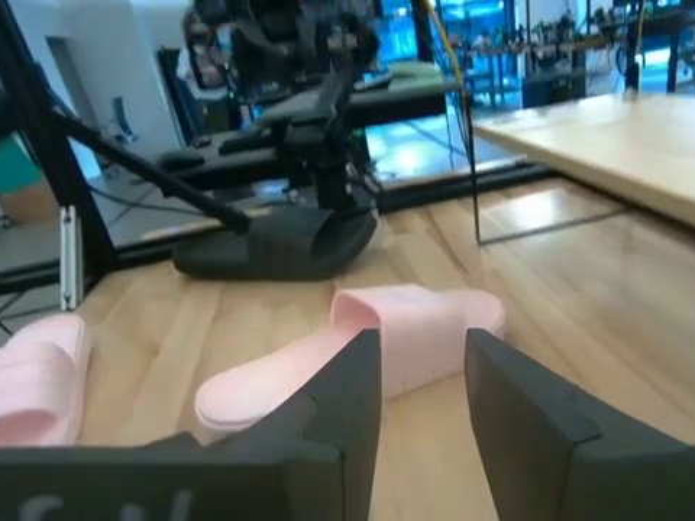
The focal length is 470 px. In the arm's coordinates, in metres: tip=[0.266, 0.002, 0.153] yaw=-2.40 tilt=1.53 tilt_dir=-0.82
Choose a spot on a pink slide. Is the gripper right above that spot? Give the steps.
Pink slide: pixel (417, 326)
Spot straight below the gripper: below the picture
Offset right in the picture ≈ -0.010 m
Offset up in the picture ≈ 0.206 m
Picture right, in the arm's axes = (cos(yaw), sin(yaw)) = (cos(-2.40), sin(-2.40)) = (-0.737, -0.675)
Picture up, in the arm's axes = (-sin(yaw), cos(yaw)) = (0.675, -0.737)
Move = offset right × picture right + offset up × picture up = -0.010 × (-0.737, -0.675) + 0.206 × (0.675, -0.737) = (0.146, -0.145) m
Goal = tip + move = (0.266, 0.002) + (0.146, -0.145) = (0.412, -0.143) m
Distance to move = √(0.146² + (-0.145)²) = 0.206 m
Lined up (within 0.02 m)? 0.206 ≥ 0.02, so no
